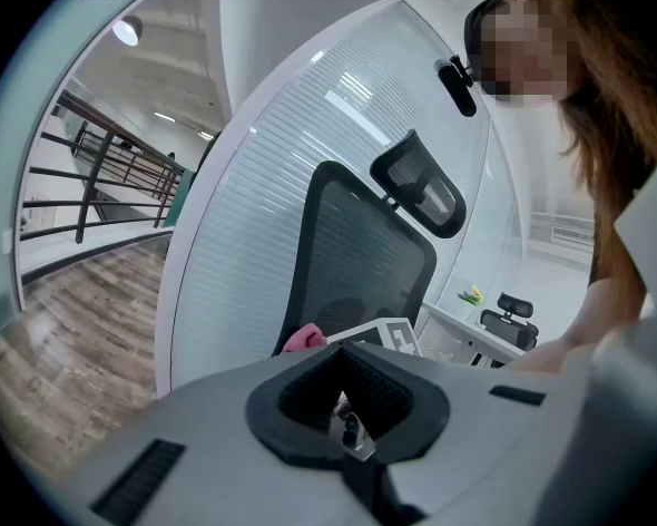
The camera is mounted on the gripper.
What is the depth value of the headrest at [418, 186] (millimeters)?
Approx. 401 mm.
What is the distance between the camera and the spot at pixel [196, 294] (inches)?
Approx. 14.7 in.
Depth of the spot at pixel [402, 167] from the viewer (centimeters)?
Approx. 34.0 cm.
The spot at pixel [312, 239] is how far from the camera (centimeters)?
Approx. 33.9 cm.
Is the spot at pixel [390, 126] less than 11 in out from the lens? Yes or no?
No.
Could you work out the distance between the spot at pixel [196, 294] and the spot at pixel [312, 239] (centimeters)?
Approx. 33.8 cm.
